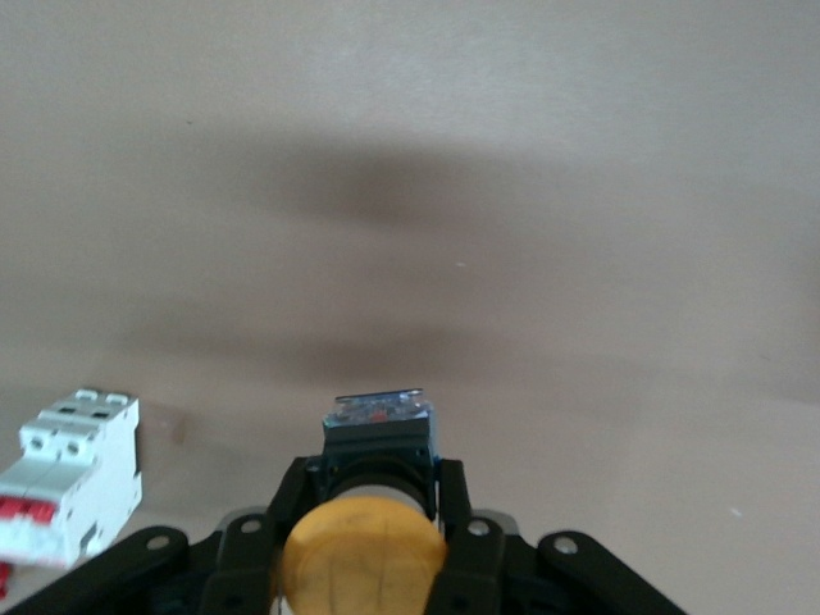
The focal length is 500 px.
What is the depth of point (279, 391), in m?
0.277
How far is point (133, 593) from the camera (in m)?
0.096
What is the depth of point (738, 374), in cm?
27.3
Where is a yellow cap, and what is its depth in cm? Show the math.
Location: (363, 556)
Endpoints: (283, 555), (445, 555)
Span in pixels = 445 - 283 = 162 px
Physical span ~ 3.6 cm
Depth = focal length * physical span / span in pixels = 500 * 3.6 / 162 = 11.1 cm
